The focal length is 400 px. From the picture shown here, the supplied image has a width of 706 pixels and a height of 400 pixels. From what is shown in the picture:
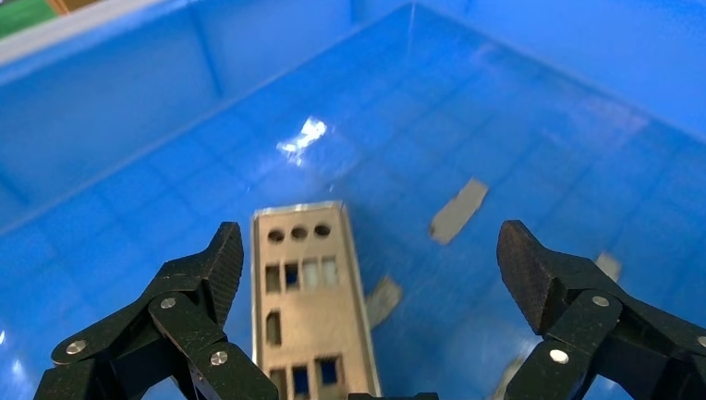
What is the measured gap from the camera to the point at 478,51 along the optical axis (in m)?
0.320

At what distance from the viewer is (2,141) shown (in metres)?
0.193

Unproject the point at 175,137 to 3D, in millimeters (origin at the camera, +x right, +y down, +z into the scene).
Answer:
(-118, -42, 263)

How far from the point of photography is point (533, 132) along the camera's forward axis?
10.47 inches

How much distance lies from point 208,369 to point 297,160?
181 mm

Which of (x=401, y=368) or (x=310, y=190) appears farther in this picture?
(x=310, y=190)

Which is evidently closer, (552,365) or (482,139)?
(552,365)

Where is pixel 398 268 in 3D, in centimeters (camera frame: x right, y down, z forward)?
(2.3, 3.5, 20.7)

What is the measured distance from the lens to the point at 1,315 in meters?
0.190

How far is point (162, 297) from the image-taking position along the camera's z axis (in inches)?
4.18

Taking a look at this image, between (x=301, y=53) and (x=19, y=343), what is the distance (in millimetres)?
246

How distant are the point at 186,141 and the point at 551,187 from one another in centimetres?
22.9

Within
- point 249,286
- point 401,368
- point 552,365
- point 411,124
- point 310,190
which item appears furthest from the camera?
point 411,124

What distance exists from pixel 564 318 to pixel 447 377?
0.090 metres

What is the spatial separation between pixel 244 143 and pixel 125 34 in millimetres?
88

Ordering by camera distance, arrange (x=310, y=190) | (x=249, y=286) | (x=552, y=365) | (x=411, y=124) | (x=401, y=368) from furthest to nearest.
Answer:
1. (x=411, y=124)
2. (x=310, y=190)
3. (x=249, y=286)
4. (x=401, y=368)
5. (x=552, y=365)

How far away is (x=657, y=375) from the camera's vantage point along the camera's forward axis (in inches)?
3.80

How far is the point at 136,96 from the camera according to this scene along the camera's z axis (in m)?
0.230

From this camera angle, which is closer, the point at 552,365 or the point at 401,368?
the point at 552,365

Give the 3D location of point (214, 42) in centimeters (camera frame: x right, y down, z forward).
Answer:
(-8.6, -9.7, 24.7)

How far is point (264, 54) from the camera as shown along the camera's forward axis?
0.279 metres

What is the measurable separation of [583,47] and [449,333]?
0.222 metres

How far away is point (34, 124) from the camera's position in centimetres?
19.9
